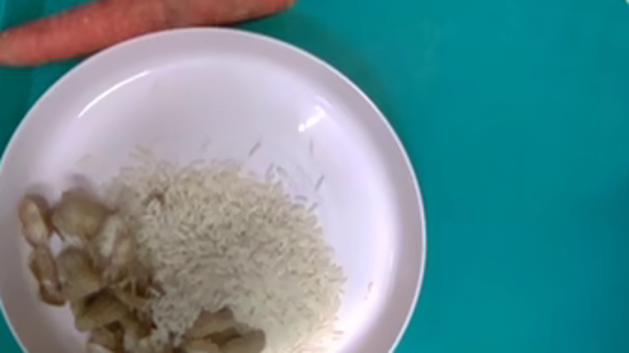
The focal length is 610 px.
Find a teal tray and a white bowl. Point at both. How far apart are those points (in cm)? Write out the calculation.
Teal tray: at (628, 131), depth ≈ 28.7 cm
White bowl: at (193, 94), depth ≈ 25.9 cm
Offset across the image ≈ 20.1 cm
Depth offset = 28.7 - 25.9 = 2.8 cm
Straight-line distance = sqrt(offset across the image^2 + depth offset^2) = sqrt(20.1^2 + 2.8^2) = 20.3 cm
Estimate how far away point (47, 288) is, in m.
0.267
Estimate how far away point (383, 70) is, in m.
0.271
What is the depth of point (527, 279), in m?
0.297
